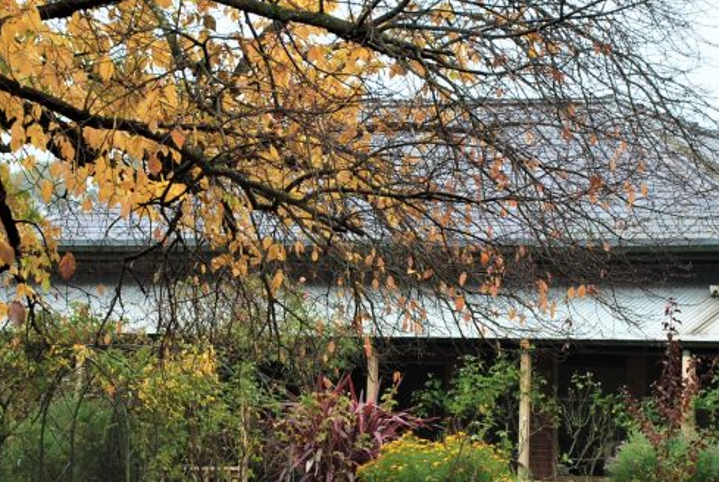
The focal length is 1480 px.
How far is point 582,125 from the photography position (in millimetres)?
8758

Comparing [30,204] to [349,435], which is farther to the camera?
[349,435]

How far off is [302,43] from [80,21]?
157cm

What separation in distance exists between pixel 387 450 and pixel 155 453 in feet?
9.55

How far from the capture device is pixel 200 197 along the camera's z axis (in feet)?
32.1

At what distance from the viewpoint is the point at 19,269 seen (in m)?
9.31

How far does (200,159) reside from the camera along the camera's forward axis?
9.03 m

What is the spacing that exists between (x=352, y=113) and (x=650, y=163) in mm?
2075

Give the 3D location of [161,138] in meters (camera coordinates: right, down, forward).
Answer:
(-1.18, -0.61, 8.80)

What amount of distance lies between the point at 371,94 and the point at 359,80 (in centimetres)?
26

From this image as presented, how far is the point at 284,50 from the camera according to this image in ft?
32.1

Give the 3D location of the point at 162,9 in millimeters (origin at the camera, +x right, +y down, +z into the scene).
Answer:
(-1354, -1591, 10168)

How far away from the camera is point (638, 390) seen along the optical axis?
2497 cm

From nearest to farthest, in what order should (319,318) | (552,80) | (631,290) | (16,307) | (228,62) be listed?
(16,307)
(552,80)
(228,62)
(319,318)
(631,290)

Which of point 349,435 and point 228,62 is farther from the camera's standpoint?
point 349,435

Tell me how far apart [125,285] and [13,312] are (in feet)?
64.9

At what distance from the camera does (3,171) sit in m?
10.6

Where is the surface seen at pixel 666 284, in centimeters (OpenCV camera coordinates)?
(516, 73, 2502)

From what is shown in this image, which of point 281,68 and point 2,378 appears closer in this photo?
point 281,68

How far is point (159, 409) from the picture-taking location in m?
18.4

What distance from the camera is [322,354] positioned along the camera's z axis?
12311mm

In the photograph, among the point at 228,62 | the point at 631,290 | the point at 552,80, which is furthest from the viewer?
the point at 631,290

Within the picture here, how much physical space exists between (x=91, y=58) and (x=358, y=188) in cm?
234
